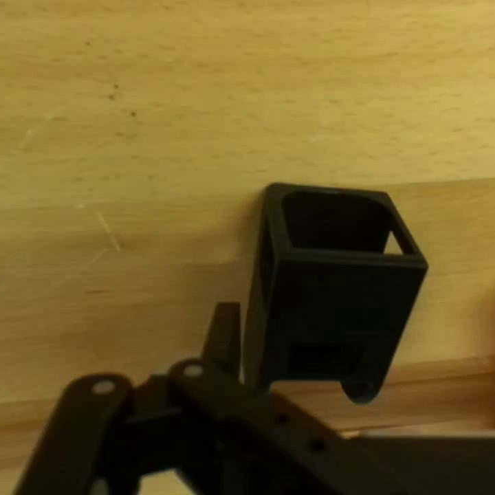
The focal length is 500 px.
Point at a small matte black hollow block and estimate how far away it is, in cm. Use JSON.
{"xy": [333, 293], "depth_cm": 14.9}
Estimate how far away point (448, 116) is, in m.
0.168
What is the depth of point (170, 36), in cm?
14.4
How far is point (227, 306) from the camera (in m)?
0.150
